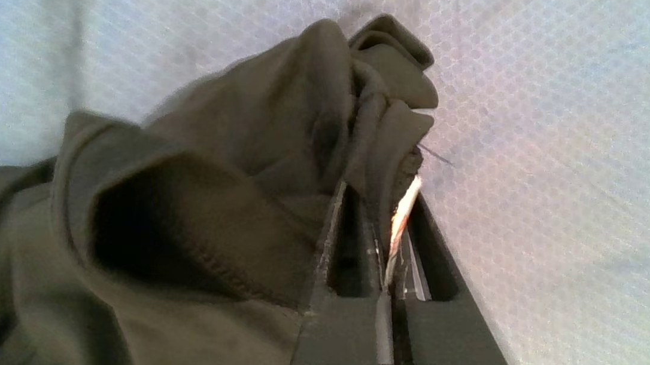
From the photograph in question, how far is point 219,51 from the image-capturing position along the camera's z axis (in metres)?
0.221

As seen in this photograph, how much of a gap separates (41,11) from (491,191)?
27.2cm

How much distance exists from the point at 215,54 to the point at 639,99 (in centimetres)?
24.9

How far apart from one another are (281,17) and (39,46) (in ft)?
0.443

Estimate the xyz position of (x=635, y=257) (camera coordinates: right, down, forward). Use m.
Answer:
(0.194, 0.047, 0.229)

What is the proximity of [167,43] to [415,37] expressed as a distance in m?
0.138

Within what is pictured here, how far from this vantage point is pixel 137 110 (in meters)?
0.225

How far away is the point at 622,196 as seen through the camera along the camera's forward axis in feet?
0.740

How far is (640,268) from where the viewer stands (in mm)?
229

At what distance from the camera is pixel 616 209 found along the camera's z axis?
0.742 ft

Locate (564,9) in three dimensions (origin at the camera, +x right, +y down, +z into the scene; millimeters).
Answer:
(136, -98, 215)

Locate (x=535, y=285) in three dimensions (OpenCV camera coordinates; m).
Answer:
(0.127, 0.062, 0.224)

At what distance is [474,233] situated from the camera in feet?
0.722

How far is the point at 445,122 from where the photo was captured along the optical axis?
0.215 metres

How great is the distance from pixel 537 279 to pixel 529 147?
0.260 feet

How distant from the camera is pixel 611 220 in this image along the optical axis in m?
0.226

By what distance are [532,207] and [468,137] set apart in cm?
5.8

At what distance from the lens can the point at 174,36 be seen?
22.3cm
